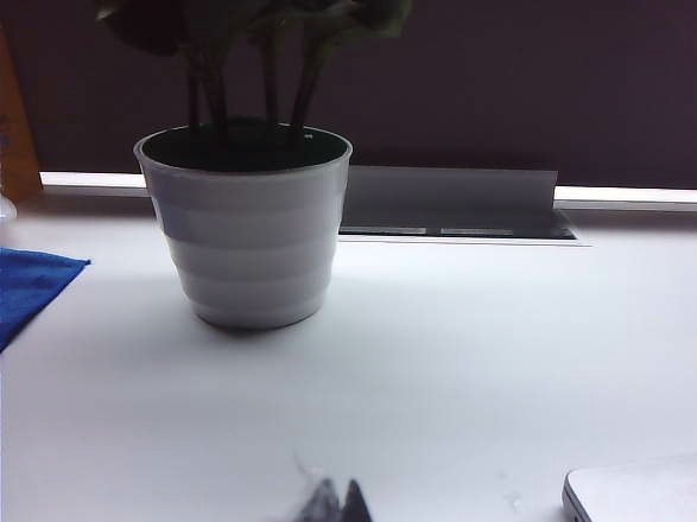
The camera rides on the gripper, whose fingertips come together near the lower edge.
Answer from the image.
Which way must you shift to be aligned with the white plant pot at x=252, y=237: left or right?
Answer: left
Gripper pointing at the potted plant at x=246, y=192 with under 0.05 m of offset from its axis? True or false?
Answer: false
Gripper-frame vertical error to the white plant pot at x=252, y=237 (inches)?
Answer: down 3.0 in
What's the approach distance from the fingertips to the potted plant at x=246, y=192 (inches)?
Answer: about 11.1 in
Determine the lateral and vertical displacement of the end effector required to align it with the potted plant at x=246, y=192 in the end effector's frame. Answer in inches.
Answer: left 3.5 in / down 1.6 in
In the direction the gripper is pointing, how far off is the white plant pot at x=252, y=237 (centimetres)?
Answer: about 28.7 cm
